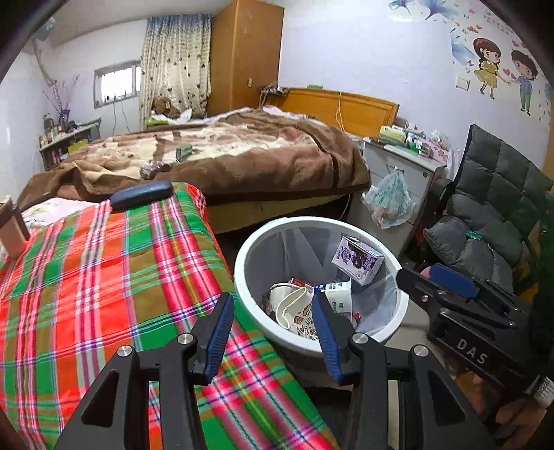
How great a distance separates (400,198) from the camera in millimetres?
825

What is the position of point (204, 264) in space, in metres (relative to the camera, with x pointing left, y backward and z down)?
(0.090, -0.261, 0.029)

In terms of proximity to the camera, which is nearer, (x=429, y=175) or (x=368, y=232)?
(x=429, y=175)

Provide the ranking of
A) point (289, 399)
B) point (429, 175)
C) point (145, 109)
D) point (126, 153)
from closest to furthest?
point (289, 399) → point (429, 175) → point (126, 153) → point (145, 109)

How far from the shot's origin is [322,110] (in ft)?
4.648

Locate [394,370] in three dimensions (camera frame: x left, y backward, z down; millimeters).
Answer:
(-46, -61, 49)

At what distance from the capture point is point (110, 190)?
0.512 m

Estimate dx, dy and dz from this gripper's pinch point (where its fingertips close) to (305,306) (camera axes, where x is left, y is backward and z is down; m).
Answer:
(-0.041, -0.145, 0.051)

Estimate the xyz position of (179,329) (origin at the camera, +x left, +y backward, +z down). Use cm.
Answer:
(9.8, -19.0, 8.9)

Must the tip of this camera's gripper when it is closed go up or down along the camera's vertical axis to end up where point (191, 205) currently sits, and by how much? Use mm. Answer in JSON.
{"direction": "up", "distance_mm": 109}

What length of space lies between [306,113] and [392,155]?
1051 mm

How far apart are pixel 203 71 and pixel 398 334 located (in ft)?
10.070

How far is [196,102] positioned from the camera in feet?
6.950

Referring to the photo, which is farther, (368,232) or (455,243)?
(368,232)

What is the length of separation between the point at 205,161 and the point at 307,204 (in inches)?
18.79

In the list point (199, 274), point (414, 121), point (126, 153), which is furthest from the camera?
point (414, 121)

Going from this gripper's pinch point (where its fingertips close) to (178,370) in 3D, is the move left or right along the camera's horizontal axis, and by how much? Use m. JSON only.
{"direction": "left", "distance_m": 0.032}

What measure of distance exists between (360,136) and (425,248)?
1.013m

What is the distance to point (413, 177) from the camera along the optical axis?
30.26 inches

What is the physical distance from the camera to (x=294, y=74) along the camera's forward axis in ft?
5.278

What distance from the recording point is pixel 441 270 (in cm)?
15.8

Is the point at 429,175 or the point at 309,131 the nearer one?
the point at 429,175

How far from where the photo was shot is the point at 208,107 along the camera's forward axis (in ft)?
7.279

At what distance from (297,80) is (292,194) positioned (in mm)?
1576

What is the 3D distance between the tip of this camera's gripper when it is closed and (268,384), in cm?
9.3

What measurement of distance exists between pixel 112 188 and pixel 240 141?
2.386 ft

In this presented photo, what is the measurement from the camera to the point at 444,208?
0.693 metres
